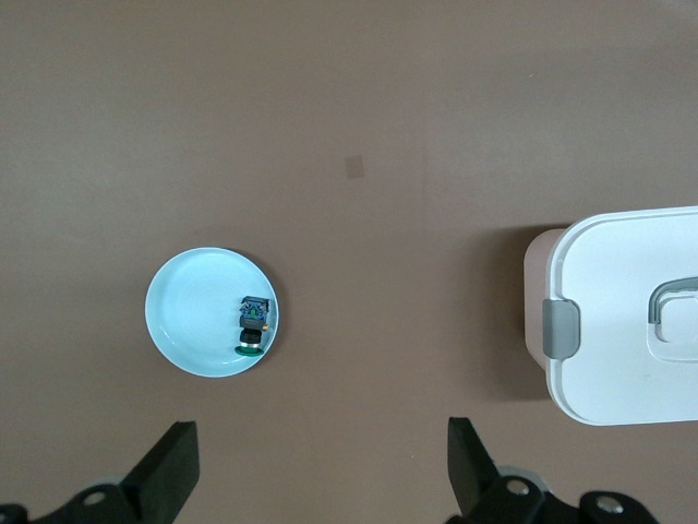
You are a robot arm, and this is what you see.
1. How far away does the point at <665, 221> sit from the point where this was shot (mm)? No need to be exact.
Roughly 433 mm from the viewpoint.
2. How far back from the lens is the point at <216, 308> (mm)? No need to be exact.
600 mm or so.
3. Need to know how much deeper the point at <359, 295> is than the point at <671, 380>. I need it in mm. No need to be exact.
Approximately 143 mm.
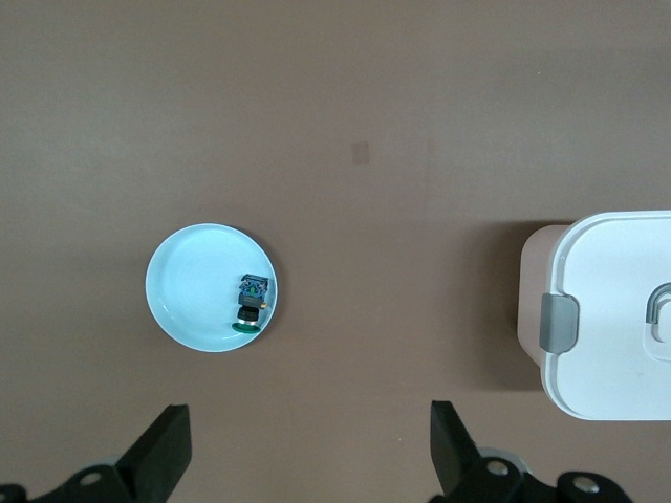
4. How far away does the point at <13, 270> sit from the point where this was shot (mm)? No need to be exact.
Roughly 581 mm from the viewpoint.
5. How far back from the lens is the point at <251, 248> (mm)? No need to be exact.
575 mm or so.
